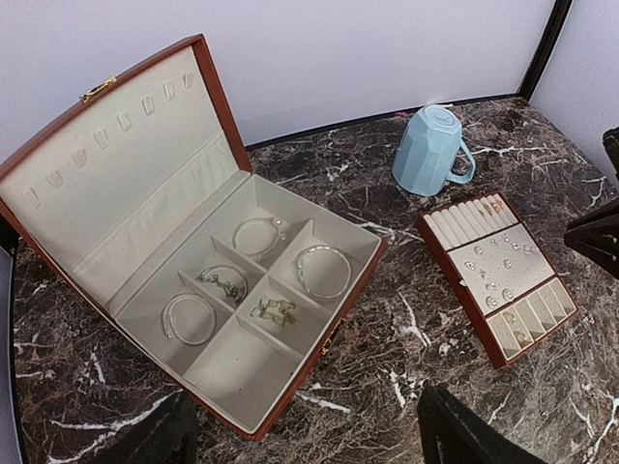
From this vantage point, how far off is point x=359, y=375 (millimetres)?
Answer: 309
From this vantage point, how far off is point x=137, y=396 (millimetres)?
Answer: 285
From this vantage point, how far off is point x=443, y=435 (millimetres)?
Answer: 73
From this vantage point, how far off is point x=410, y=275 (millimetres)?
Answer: 377
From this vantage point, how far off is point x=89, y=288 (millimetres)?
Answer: 259
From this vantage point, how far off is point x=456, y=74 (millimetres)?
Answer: 585
